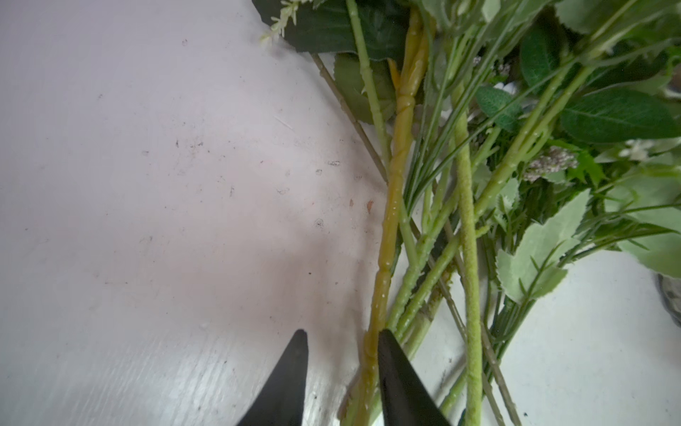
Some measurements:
Which of these is closer to the viewer: the stem at (x=390, y=221) or point (x=172, y=31)?
Answer: stem at (x=390, y=221)
How much is the distance from the stem at (x=390, y=221) to point (x=76, y=67)? [centimeters] Digits only.
Answer: 18.6
Which is nearer to the camera, would you say: point (x=288, y=369) or point (x=192, y=70)?
Answer: point (x=288, y=369)
closest to cam between point (x=140, y=398) and point (x=447, y=395)?
Answer: point (x=140, y=398)
Give me the direct distance from point (x=140, y=398) to point (x=172, y=31). [centimeters] Digits only.
Answer: 18.8
Looking at this photo, what's the depth of point (x=76, y=67)? [centimeters] Digits only.
Answer: 12.9
Distance of point (x=605, y=178) from the lens? [centimeters] Digits only.
Answer: 12.3
